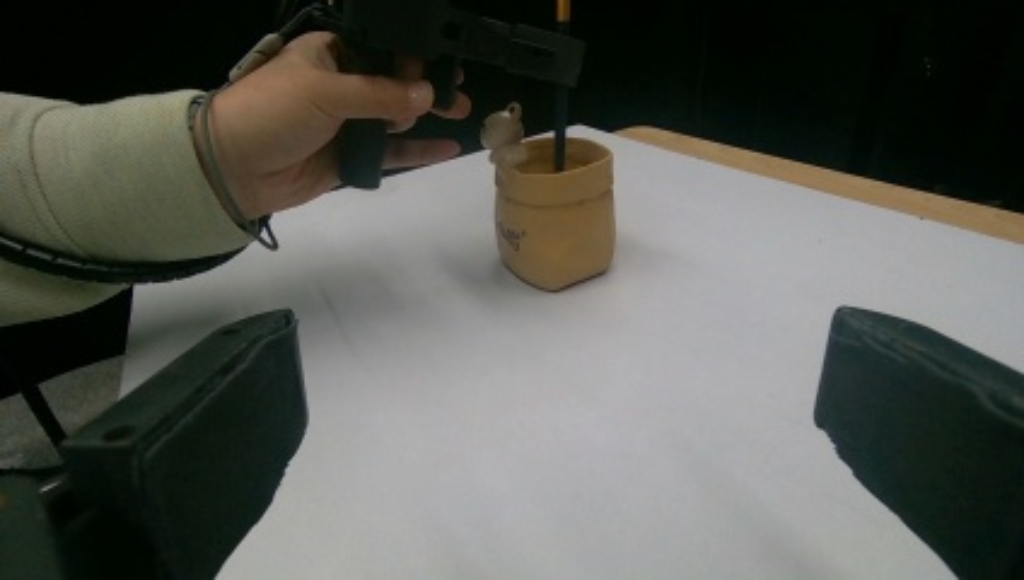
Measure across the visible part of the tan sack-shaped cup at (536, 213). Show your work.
Physical span ≈ 7.1 cm
Edges: (496, 213), (612, 213)
Span in the image = 612 − 496 = 116 px
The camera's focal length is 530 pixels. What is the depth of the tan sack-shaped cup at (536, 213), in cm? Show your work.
Depth = focal length × physical span ÷ span in the image = 530 × 7.1 ÷ 116 = 32.4 cm
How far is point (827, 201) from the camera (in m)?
0.400
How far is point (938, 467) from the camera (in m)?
0.067
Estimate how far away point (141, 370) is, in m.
0.303
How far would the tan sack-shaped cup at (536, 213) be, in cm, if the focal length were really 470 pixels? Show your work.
Depth = focal length × physical span ÷ span in the image = 470 × 7.1 ÷ 116 = 28.8 cm
